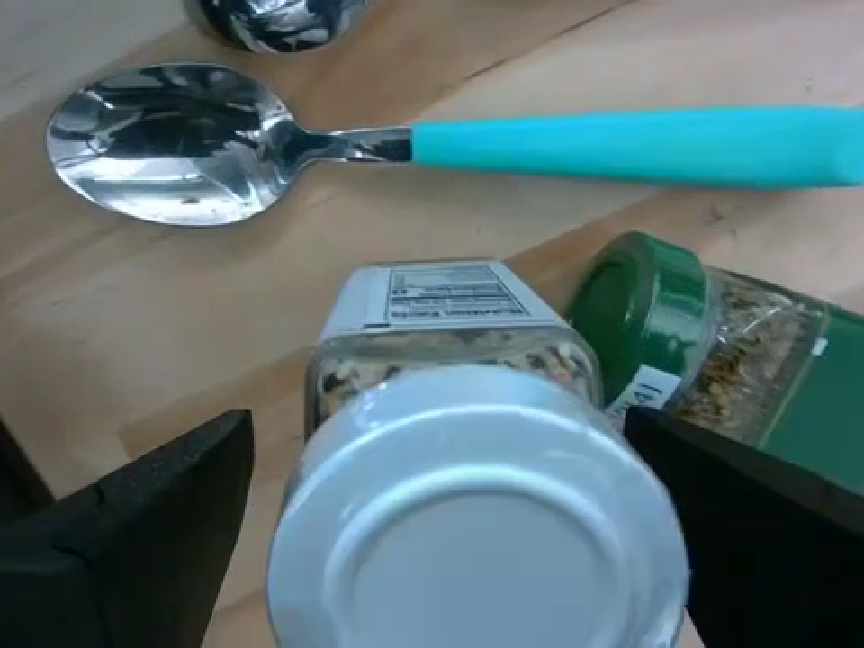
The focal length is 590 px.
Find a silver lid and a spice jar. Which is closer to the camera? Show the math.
Silver lid: pixel (479, 531), depth ≈ 6.0 cm
Spice jar: pixel (767, 366), depth ≈ 12.1 cm
Comparison: 6.0 < 12.1
Closer to the camera: silver lid
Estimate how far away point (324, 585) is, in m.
0.061
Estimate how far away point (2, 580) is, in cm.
4.7
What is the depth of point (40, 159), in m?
0.152
